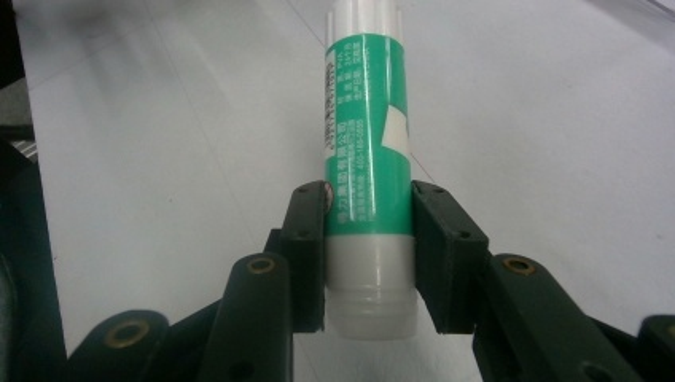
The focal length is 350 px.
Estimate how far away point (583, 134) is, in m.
0.17
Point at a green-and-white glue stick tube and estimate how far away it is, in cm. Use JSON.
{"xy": [371, 301], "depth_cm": 8.3}
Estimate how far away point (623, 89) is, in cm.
17.0
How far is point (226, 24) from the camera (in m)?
0.25
